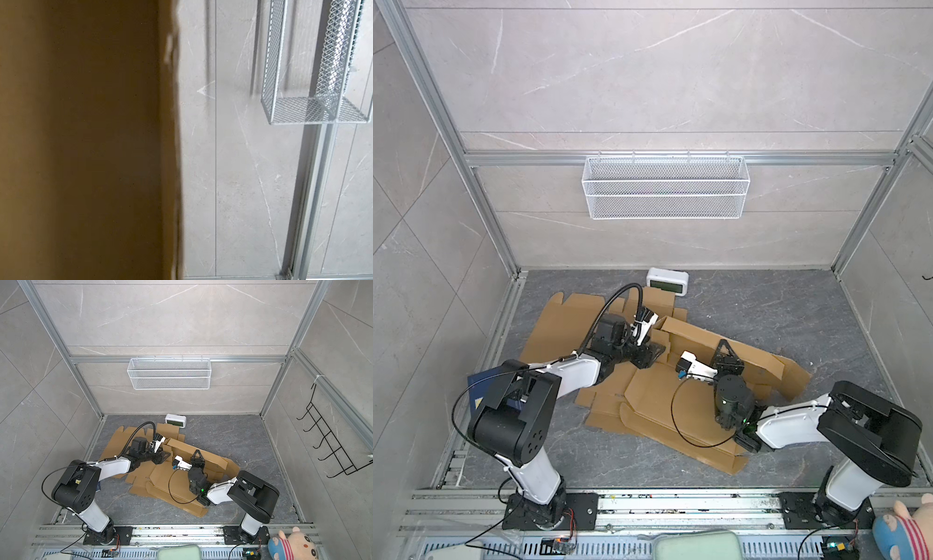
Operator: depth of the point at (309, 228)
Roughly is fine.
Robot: ~617 mm
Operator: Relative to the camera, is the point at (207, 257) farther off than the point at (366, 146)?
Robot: yes
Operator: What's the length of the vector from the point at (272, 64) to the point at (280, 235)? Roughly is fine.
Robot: ~366 mm
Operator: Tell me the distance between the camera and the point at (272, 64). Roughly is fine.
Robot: ~463 mm
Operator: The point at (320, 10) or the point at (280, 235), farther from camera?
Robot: the point at (280, 235)
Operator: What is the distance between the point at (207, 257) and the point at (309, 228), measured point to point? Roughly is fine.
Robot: ~234 mm
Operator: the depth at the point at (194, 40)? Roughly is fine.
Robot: ~485 mm
